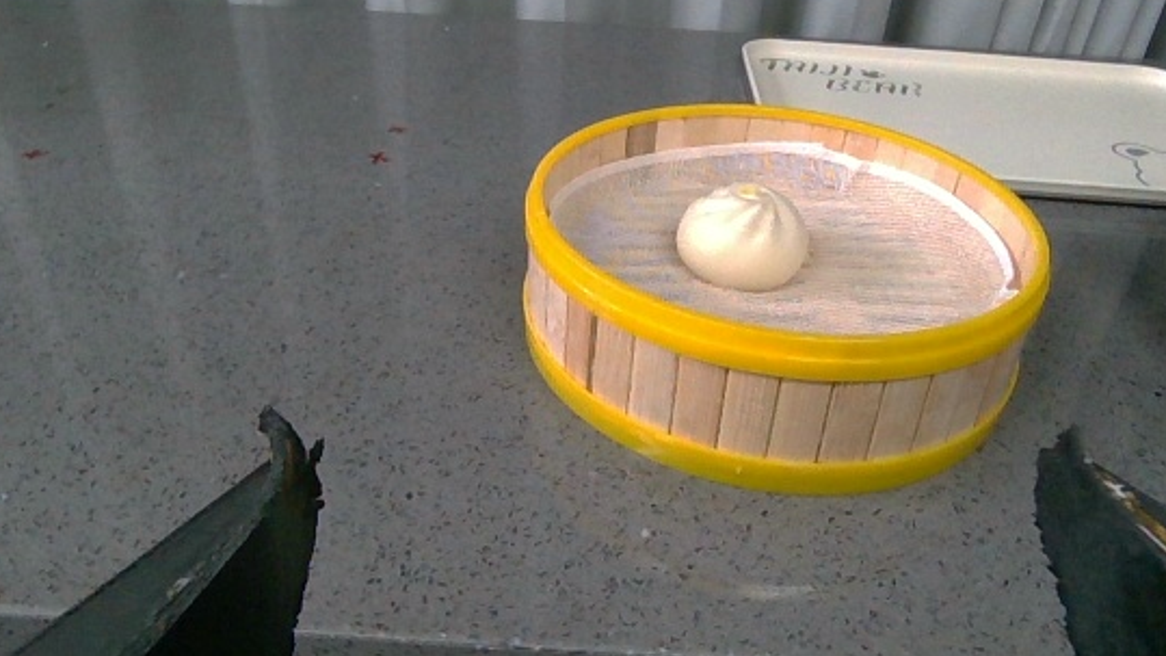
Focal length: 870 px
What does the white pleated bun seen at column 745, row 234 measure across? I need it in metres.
0.058 m

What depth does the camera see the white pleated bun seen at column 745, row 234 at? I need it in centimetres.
36.8 cm

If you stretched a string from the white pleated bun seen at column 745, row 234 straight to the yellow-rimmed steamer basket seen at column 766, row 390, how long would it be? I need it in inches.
3.7 in

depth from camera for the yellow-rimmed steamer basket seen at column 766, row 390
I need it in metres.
0.294 m

